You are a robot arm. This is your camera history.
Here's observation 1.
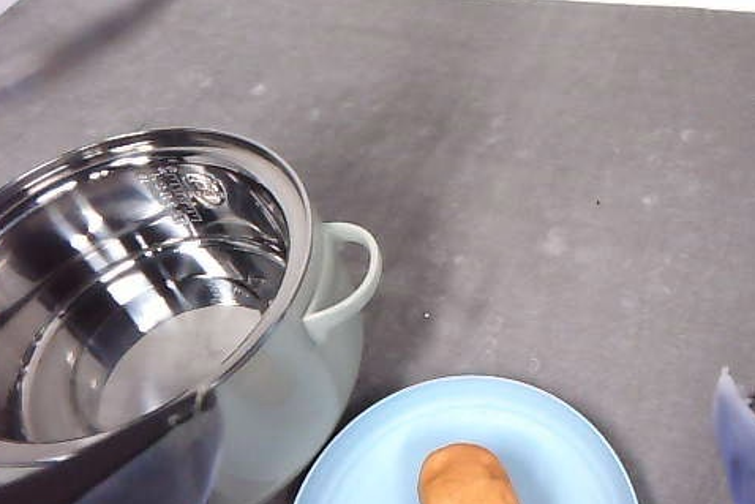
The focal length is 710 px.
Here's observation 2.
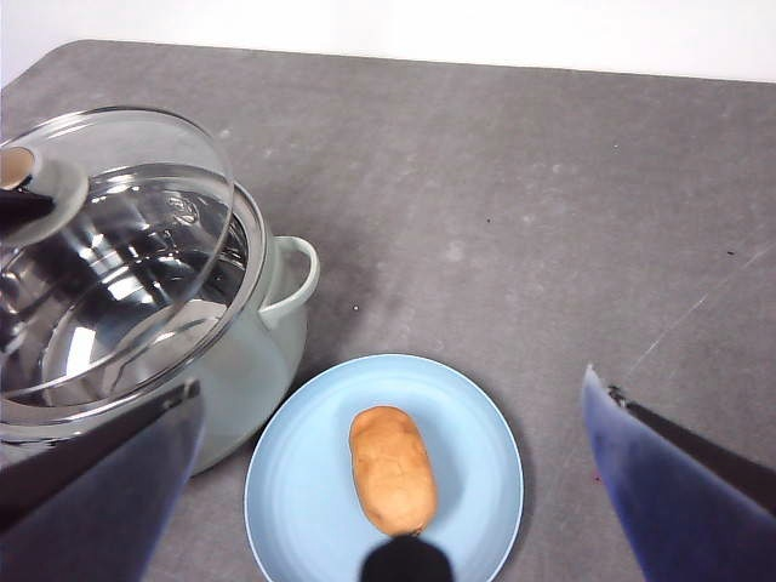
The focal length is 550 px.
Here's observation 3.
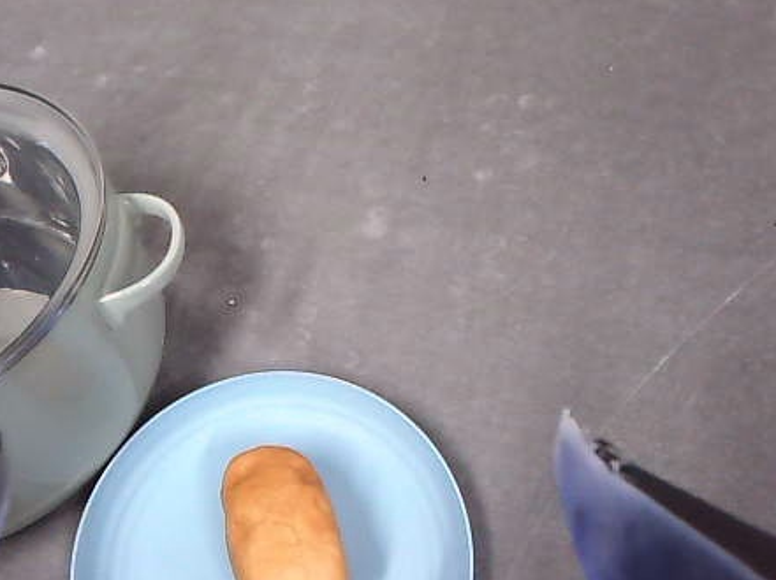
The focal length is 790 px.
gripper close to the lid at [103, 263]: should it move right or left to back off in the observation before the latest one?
right
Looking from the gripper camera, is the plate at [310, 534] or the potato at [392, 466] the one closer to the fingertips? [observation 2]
potato
